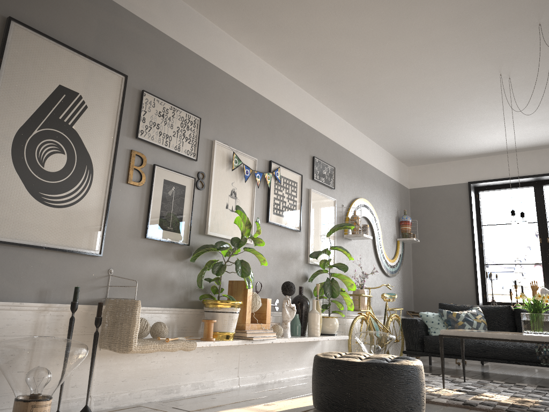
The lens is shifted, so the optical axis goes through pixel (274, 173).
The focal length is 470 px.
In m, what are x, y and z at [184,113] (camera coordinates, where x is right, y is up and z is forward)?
(-0.70, 0.46, 3.69)

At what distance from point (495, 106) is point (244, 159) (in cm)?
318

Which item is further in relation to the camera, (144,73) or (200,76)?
(200,76)

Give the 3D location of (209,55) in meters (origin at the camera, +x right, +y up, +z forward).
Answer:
(-0.56, 1.01, 4.06)

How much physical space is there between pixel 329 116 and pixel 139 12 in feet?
9.52

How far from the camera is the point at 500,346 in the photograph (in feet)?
16.5

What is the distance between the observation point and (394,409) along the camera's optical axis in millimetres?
2787

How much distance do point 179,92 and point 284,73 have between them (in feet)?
5.22

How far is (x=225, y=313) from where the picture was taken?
3.39m

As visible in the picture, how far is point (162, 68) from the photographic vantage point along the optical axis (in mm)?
3592

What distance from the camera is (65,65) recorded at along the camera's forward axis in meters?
2.90

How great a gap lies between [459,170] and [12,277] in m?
6.55

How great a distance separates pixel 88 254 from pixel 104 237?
14cm

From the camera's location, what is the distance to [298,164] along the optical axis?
199 inches

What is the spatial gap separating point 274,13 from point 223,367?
2.91m

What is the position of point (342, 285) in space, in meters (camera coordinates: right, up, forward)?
(0.80, -1.31, 5.53)

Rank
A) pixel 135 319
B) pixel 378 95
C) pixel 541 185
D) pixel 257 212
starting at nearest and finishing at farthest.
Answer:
pixel 135 319 → pixel 257 212 → pixel 378 95 → pixel 541 185

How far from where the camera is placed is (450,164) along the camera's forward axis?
24.7 ft

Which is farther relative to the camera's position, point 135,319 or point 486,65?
point 486,65

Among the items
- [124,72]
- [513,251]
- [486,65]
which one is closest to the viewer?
[124,72]

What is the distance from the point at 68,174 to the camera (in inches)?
111

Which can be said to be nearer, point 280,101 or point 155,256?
point 155,256

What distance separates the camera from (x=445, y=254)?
724cm
